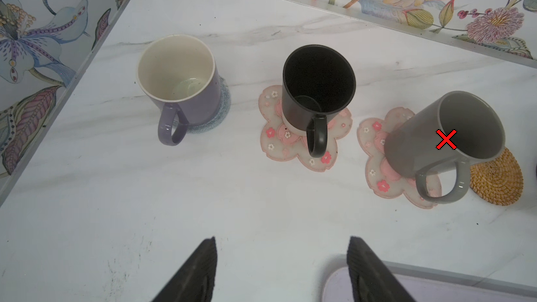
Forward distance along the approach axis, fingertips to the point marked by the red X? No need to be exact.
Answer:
Approximately 14 centimetres
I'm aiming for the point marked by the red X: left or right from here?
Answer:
Right
